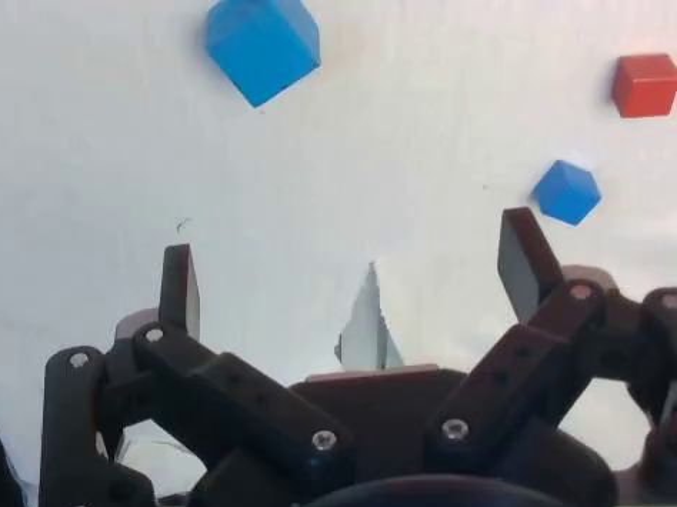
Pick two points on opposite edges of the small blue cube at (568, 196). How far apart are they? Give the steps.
Real size ≈ 4.2 cm
Edges: (545, 173), (588, 215)
Size in the image = √((588 − 545)² + (215 − 173)²) = 60 px
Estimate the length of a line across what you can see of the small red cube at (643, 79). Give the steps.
Real size ≈ 3.8 cm
Edges: (643, 54), (643, 117)
Size in the image = 117 − 54 = 63 px
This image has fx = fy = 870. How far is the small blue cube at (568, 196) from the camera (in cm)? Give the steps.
Distance = focal length × real size / size in the image = 870 × 4.2 / 60 = 60.9 cm
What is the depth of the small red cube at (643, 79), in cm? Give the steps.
Distance = focal length × real size / size in the image = 870 × 3.8 / 63 = 52.5 cm
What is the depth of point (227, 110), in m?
0.596
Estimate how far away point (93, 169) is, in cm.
63.7
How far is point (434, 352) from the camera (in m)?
0.764
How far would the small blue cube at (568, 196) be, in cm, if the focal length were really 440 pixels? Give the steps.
Distance = focal length × real size / size in the image = 440 × 4.2 / 60 = 30.8 cm
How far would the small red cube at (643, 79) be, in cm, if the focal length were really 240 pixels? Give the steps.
Distance = focal length × real size / size in the image = 240 × 3.8 / 63 = 14.5 cm
